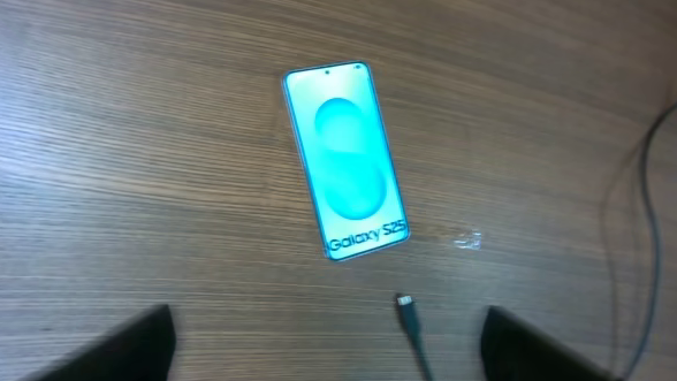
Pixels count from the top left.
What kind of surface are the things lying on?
They are lying on a brown surface with a wood grain.
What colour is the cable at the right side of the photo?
The cable on the right is black.
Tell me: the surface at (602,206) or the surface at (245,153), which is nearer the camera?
The surface at (245,153).
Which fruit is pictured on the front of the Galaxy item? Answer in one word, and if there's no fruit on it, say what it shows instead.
Circles
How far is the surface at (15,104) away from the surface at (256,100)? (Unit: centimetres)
~14.9 centimeters.
